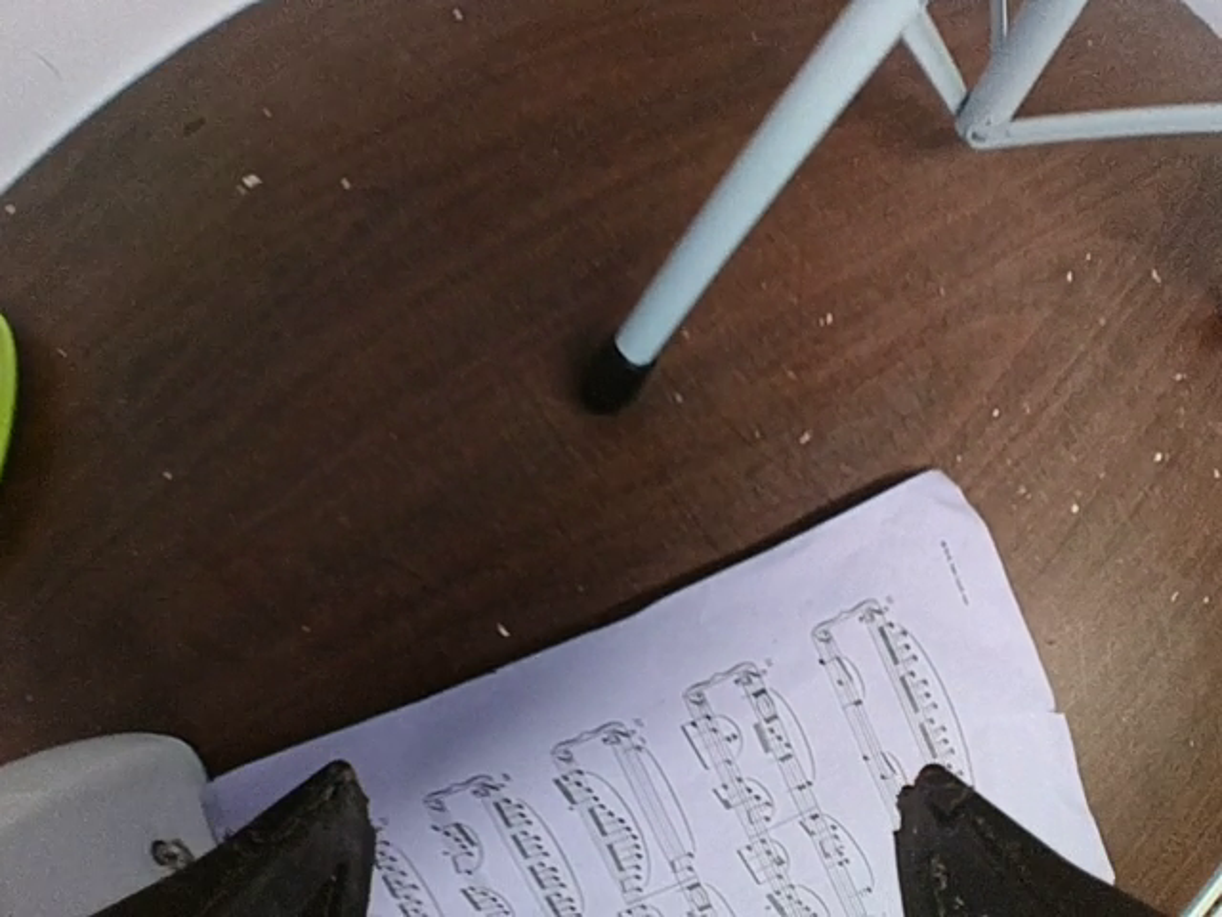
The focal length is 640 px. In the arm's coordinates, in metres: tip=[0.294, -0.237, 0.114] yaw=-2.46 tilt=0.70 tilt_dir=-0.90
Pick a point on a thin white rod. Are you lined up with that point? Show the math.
Thin white rod: at (867, 29)
Going straight down, the gripper lands at: (630, 734)
Error right in the image ≈ 0.050 m
Error up in the image ≈ 0.147 m
Image right, in the arm's axes = (cos(yaw), sin(yaw)) = (cos(-2.46), sin(-2.46)) = (-0.777, -0.630)
Image up, in the arm's axes = (-sin(yaw), cos(yaw)) = (0.630, -0.777)
Move = error right * image right + error up * image up = 0.050 * (-0.777, -0.630) + 0.147 * (0.630, -0.777) = (0.054, -0.146) m
New position = tip + move = (0.294, -0.237) + (0.054, -0.146) = (0.348, -0.383) m
Distance to move = sqrt(0.054^2 + (-0.146)^2) = 0.156 m
Lined up (within 0.02 m)? 0.156 >= 0.02, so no
